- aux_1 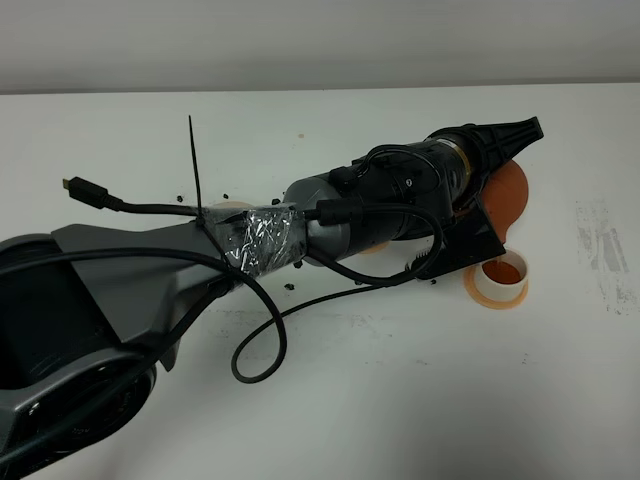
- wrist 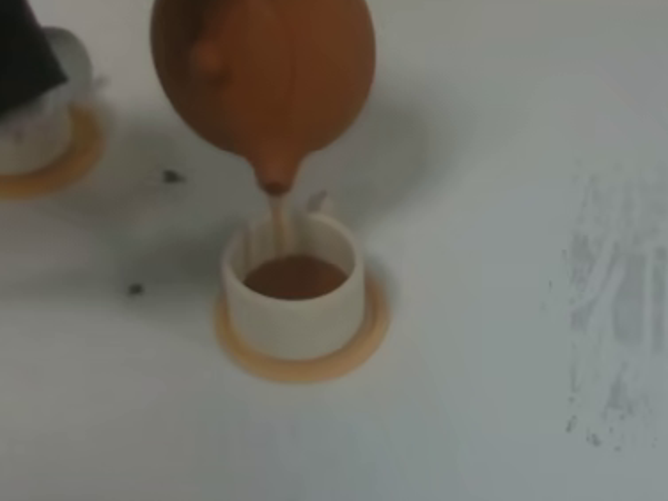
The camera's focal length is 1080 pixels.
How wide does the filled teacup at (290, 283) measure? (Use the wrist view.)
Somewhere near 6 cm.
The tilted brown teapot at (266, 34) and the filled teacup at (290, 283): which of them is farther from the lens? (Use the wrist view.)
My answer is the filled teacup.
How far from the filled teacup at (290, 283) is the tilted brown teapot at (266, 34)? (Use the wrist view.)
approx 12 cm
